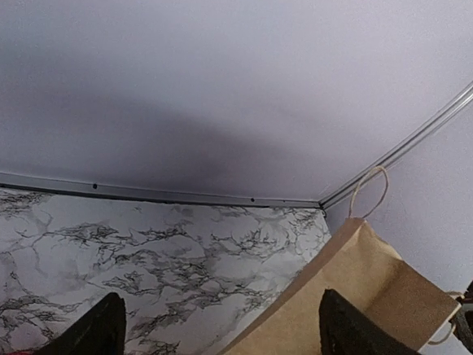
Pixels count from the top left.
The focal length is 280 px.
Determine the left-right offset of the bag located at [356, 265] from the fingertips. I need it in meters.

right by 0.108 m

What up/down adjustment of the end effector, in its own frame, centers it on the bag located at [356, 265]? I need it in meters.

down by 0.064 m

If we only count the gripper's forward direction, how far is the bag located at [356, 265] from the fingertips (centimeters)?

7.8 cm

